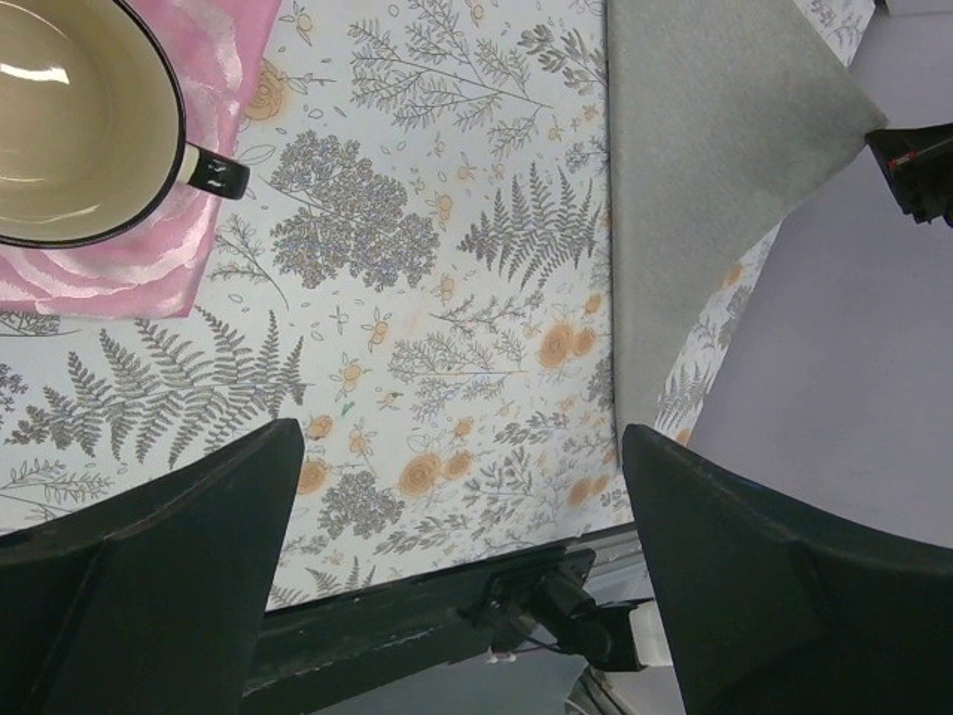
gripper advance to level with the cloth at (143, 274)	13.0 cm
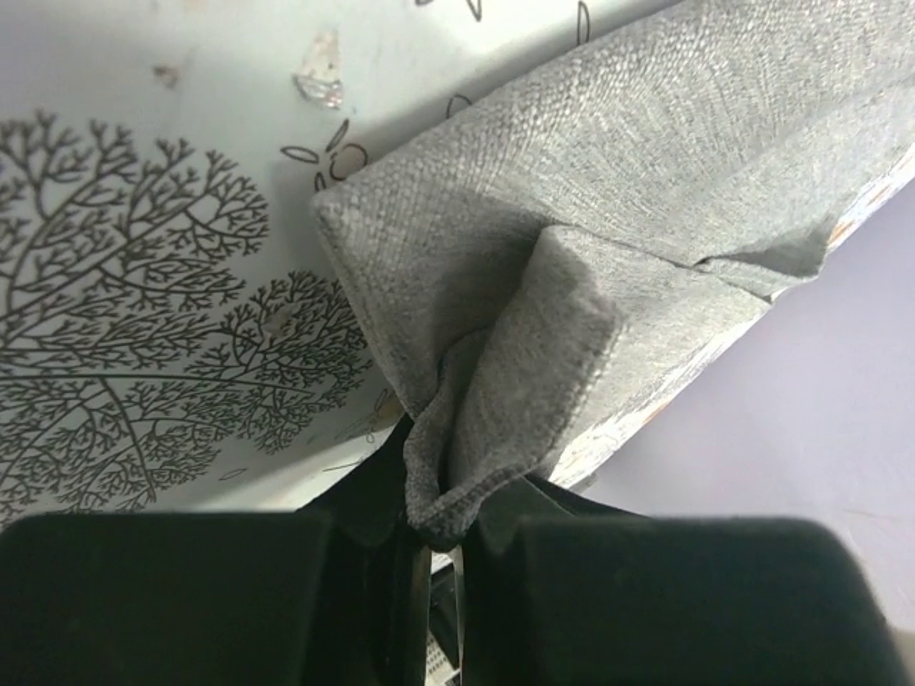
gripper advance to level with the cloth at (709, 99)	1.9 cm
